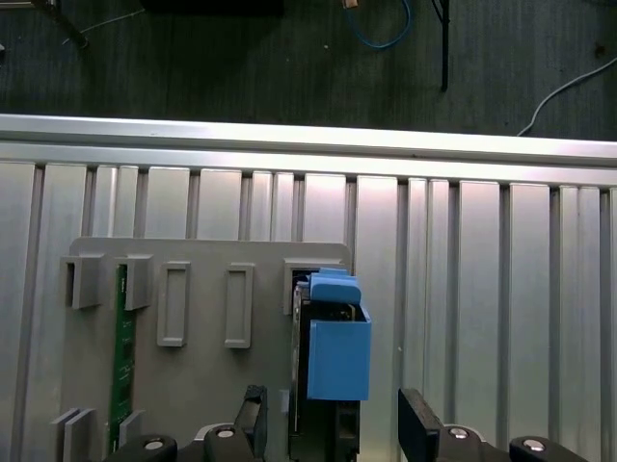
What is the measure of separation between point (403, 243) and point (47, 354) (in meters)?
0.28

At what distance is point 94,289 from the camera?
0.27m

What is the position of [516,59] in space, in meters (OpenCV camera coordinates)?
(0.646, -0.551, 1.175)

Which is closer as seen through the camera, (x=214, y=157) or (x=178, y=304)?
(x=178, y=304)

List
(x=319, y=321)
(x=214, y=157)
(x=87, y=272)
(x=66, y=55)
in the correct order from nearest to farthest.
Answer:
(x=319, y=321) < (x=87, y=272) < (x=214, y=157) < (x=66, y=55)

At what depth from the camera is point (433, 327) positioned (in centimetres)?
28.7

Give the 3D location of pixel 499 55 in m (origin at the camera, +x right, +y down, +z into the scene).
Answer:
(0.594, -0.563, 1.174)

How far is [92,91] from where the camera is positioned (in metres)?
1.13

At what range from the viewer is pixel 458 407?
11.13 inches

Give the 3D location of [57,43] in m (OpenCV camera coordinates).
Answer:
(-0.760, -0.582, 1.139)

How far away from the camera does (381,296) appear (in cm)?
28.7

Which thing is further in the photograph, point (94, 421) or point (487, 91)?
point (487, 91)

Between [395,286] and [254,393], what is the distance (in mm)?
182

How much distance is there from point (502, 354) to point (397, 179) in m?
0.16

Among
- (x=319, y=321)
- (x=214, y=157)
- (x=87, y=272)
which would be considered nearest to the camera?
(x=319, y=321)

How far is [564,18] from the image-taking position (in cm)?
119.0

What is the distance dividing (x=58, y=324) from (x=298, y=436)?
23.5 centimetres

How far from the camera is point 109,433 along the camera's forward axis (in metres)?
0.24

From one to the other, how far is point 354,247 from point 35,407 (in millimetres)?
263

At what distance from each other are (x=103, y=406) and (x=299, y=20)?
1187 millimetres

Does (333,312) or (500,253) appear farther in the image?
(500,253)

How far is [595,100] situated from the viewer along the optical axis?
1.17m

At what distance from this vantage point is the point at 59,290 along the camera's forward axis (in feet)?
0.83
